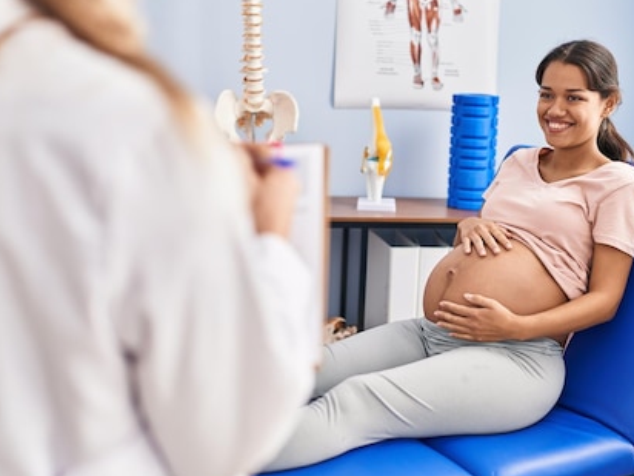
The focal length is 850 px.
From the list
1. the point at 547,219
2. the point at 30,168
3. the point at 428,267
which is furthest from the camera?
the point at 428,267

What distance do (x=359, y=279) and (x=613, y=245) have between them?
1184 mm

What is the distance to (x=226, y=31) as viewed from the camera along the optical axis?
8.49ft

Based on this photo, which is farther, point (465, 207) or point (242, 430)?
point (465, 207)

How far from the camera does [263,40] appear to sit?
8.61 feet

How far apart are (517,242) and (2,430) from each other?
127cm

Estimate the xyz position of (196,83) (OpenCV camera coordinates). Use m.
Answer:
(-0.37, -0.47, 2.62)

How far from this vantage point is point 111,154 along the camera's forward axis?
0.63 meters

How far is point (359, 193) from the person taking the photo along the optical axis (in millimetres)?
2771

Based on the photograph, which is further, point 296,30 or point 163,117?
point 296,30

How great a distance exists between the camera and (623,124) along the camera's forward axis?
284 cm

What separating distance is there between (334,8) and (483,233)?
1139 millimetres

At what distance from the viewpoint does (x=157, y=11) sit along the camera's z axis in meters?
2.50

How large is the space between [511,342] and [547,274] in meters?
0.16

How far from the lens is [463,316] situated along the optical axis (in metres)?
1.69

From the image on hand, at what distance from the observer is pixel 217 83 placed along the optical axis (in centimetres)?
262

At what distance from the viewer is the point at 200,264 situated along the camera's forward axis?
66cm

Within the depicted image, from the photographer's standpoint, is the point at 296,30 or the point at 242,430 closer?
the point at 242,430

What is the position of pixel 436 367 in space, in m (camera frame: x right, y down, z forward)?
(0.22, 0.24, 1.58)

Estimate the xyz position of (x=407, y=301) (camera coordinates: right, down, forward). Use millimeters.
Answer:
(263, 184, 2470)

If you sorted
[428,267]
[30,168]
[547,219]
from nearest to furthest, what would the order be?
[30,168] < [547,219] < [428,267]

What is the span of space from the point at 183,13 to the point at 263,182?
1.88m

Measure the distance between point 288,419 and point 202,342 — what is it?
130 millimetres
